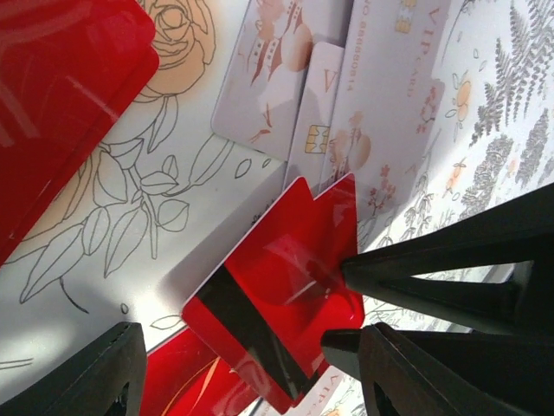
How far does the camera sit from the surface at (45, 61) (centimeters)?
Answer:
6.2 cm.
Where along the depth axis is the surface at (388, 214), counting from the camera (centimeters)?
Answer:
17.0 cm.
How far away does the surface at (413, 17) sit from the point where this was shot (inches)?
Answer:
5.4 in.
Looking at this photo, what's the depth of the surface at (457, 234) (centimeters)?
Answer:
12.5 cm.
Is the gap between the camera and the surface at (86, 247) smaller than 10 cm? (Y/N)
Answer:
Y.
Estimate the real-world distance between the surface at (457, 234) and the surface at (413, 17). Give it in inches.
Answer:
3.0 in.
